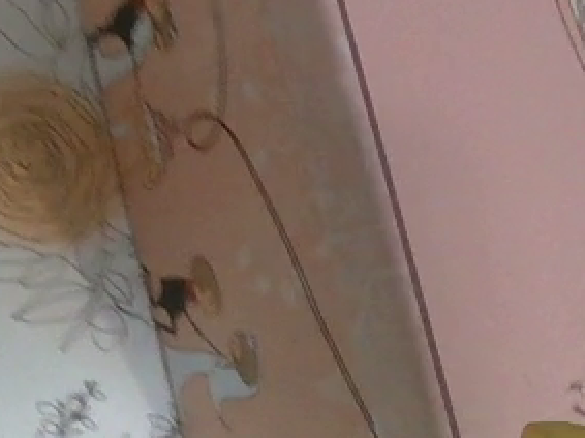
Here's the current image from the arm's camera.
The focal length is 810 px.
- For this image, determine the depth of the surface at (x=579, y=69).
- It's roughly 16.1 centimetres from the lens.
- Please report the distance between the lens and the surface at (x=174, y=242).
- Roughly 17.5 centimetres.
- Estimate the distance between the camera and the surface at (x=137, y=329).
- That's 18.6 centimetres.
